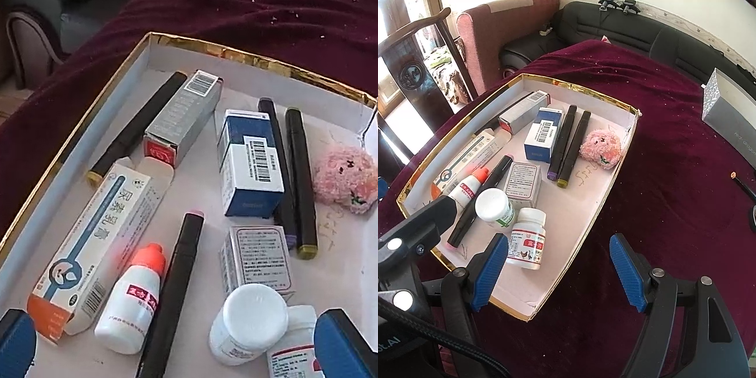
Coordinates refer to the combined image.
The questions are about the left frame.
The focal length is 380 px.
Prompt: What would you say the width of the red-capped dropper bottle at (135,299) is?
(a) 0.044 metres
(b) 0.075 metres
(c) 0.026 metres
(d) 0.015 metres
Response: c

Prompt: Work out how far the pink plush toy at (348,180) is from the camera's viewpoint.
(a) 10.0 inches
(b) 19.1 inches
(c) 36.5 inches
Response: a

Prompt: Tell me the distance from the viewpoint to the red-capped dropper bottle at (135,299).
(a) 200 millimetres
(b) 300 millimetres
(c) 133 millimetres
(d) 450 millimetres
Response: a

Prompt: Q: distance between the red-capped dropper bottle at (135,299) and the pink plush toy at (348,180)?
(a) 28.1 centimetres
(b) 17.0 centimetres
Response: b

